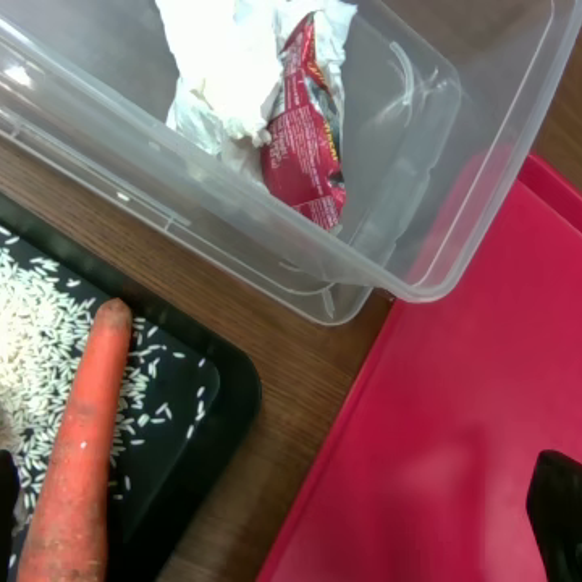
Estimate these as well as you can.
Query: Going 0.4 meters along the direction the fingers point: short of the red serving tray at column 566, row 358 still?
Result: No
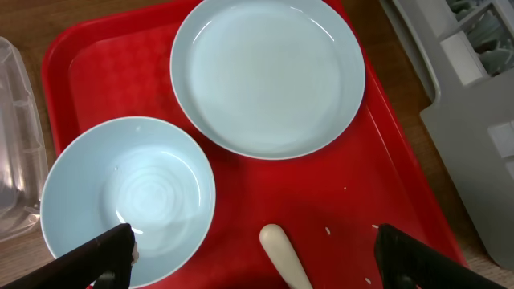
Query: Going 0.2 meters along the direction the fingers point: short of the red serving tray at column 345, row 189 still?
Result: No
